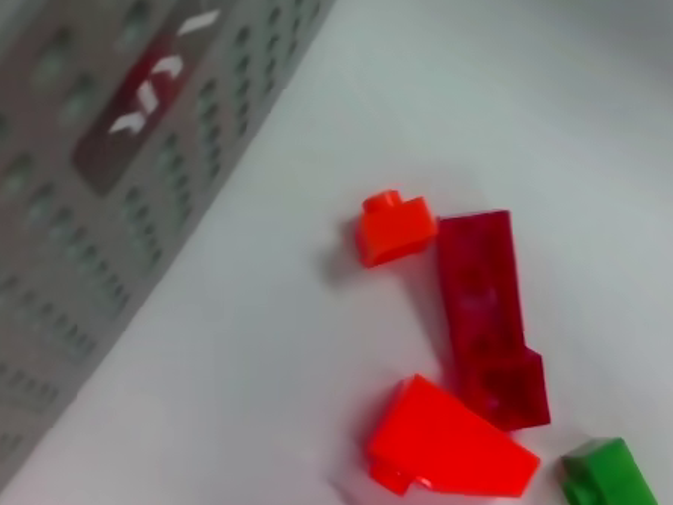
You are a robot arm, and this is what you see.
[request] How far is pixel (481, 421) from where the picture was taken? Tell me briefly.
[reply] The camera sees pixel (481, 421) at a depth of 7.7 in.
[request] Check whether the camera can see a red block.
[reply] yes
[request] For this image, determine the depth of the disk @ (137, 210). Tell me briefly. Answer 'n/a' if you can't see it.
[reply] n/a
